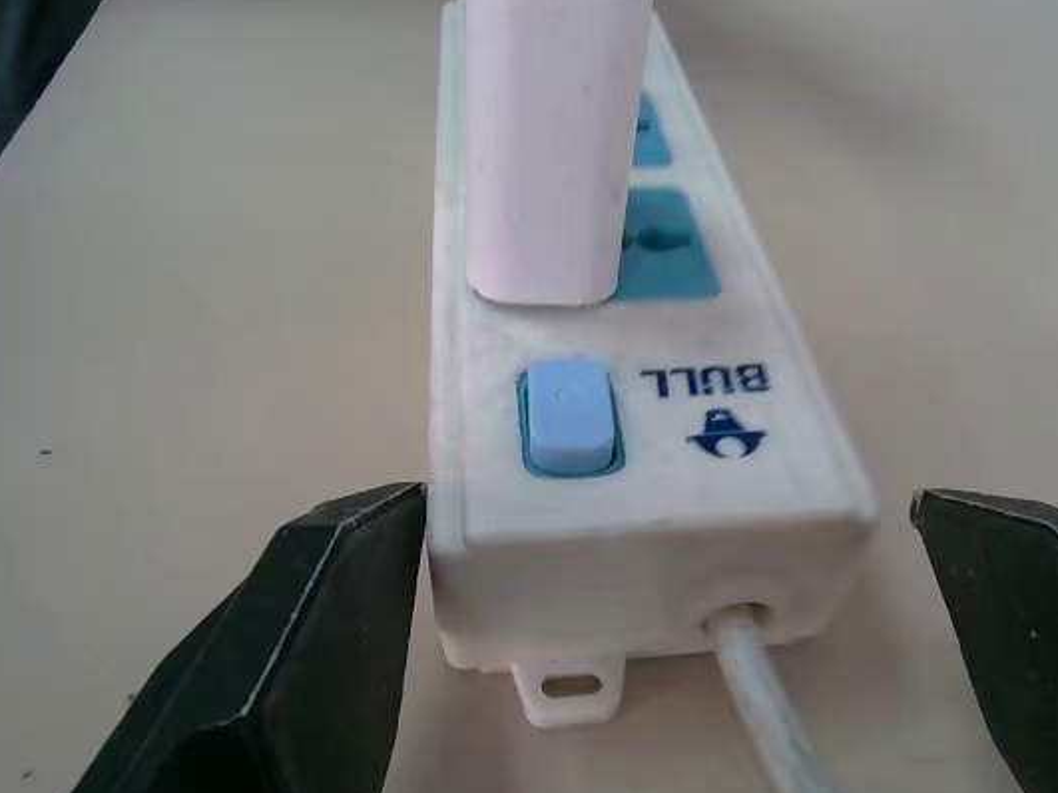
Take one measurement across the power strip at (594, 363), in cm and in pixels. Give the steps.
True span ≈ 5.3 cm
Edges: (434, 361), (814, 368)
Span in pixels = √((814 - 434)² + (368 - 361)²) = 380 px
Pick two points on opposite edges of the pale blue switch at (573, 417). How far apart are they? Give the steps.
True span ≈ 1.0 cm
Edges: (527, 417), (612, 417)
Span in pixels = 612 - 527 = 85 px
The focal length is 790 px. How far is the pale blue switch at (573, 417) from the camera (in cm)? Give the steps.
Distance = focal length × true span / span in pixels = 790 × 1.0 / 85 = 9.3 cm
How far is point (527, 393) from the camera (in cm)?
10.0
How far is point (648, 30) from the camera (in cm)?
9.2
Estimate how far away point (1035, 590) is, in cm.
7.7
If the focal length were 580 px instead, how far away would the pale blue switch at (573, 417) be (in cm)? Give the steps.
Distance = focal length × true span / span in pixels = 580 × 1.0 / 85 = 6.8 cm
